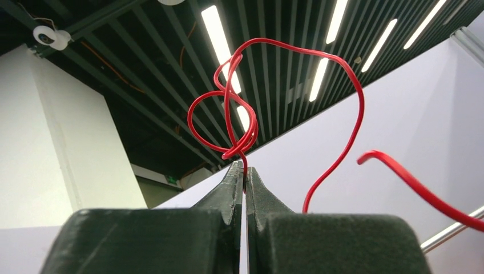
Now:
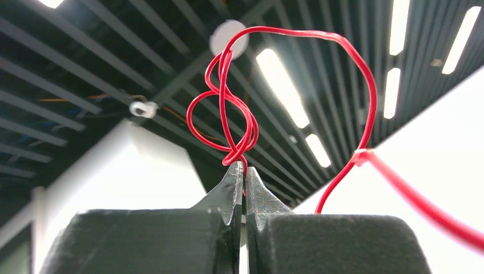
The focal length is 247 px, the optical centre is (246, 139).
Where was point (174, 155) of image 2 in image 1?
[89, 102]
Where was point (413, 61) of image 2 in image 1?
[341, 54]
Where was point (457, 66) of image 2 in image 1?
[370, 67]
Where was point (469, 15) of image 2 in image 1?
[390, 25]
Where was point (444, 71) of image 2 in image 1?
[362, 69]
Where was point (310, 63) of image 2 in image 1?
[253, 31]
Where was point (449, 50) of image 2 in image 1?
[370, 52]
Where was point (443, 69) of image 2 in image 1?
[362, 68]
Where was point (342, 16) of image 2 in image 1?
out of view
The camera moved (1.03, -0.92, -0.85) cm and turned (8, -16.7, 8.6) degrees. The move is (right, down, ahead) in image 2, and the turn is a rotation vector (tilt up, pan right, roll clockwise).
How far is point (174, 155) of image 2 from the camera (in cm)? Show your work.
In image 1: (89, 102)
Lens distortion: small
Corrected for the turn = (89, 102) rotated by (-8, 16.7, -8.6) degrees = (176, 155)
Parallax in x = 176 - 174 = 2 px, too small to triangulate
Depth: about 170.3 cm
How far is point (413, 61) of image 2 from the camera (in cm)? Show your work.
In image 1: (341, 54)
Lens distortion: small
Corrected for the turn = (341, 54) rotated by (-8, 16.7, -8.6) degrees = (416, 60)
Parallax in x = 416 - 413 = 3 px, too small to triangulate
Depth: about 282.3 cm
